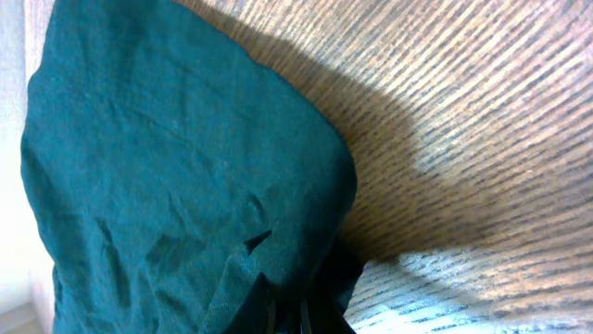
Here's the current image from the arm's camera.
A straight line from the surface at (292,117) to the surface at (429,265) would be 59 mm long.
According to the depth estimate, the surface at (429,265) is 83 mm from the camera.
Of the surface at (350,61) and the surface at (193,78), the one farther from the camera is the surface at (193,78).
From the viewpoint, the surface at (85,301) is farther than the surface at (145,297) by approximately 49 mm.
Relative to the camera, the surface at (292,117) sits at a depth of 97 mm.
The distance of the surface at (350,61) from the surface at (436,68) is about 24 mm.
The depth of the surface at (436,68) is 72 mm.
